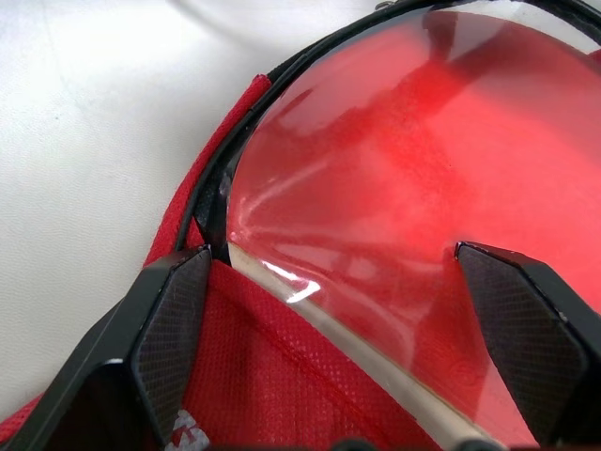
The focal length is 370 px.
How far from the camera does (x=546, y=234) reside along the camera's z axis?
0.356 ft

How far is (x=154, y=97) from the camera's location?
0.454 feet

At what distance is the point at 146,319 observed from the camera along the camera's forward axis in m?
0.064

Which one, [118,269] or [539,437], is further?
[118,269]

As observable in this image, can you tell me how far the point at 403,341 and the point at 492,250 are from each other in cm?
3.2

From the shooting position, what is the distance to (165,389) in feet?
0.227

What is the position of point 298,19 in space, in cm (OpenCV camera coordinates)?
(0.1, -9.2, 16.5)

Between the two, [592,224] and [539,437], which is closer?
[539,437]

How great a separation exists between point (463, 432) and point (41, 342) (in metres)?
0.112

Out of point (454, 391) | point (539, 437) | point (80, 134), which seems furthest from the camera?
point (80, 134)

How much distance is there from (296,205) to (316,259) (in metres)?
0.017

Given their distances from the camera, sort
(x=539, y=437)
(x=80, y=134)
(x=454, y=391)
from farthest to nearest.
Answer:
1. (x=80, y=134)
2. (x=454, y=391)
3. (x=539, y=437)

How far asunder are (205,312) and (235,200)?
3.3 centimetres

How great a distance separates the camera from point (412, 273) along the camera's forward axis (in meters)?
0.104

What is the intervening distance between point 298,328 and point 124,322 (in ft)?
0.134

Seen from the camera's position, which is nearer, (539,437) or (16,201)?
(539,437)

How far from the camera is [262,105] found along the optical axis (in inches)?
4.53

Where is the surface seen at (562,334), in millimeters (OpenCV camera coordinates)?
(47, 19, 64)

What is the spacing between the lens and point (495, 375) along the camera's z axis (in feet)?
0.317

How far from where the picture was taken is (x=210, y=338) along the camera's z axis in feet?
0.297

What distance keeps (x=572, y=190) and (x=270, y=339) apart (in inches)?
4.13

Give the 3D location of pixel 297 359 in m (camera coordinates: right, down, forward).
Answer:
(0.000, 0.032, 0.088)

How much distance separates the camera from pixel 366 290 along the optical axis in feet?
0.332
